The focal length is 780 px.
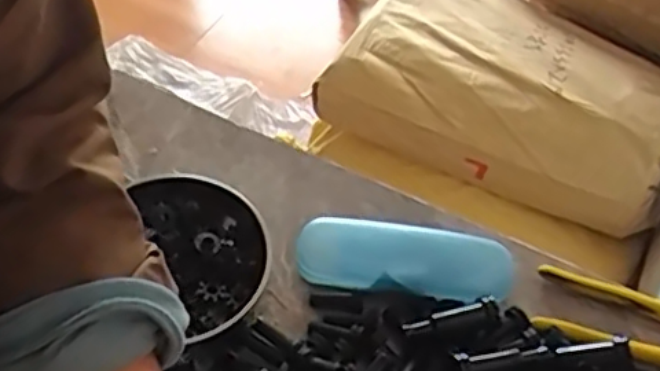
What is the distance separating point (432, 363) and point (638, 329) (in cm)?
16.4

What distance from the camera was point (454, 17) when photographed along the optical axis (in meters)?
1.50

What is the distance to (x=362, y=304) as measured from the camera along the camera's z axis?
21.77 inches

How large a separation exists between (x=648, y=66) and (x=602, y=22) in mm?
142

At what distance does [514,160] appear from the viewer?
136.4 centimetres

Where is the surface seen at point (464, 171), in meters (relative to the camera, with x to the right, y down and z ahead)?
(0.244, -0.027, 1.448)

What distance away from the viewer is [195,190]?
60.0cm

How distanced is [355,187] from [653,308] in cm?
23.3

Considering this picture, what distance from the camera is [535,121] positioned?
1379 mm

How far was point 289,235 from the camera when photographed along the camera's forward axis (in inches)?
23.70

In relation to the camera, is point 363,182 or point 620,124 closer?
point 363,182

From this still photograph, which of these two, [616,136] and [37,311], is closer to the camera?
[37,311]

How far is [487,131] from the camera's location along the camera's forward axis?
1.38 m

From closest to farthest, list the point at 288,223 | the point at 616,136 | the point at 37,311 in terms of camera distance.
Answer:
the point at 37,311 < the point at 288,223 < the point at 616,136

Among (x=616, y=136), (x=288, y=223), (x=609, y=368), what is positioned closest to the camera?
(x=609, y=368)

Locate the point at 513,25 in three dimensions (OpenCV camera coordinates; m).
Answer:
(0.339, -0.298, 1.471)

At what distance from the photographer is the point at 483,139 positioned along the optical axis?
1376mm

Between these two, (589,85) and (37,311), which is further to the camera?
(589,85)

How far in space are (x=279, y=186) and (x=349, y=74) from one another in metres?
0.84

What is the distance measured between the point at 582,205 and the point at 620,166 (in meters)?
0.10

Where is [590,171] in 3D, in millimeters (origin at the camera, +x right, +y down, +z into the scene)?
(433, -25, 1337)

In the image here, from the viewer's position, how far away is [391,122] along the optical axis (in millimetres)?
1417

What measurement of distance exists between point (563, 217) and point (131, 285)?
1.26 metres
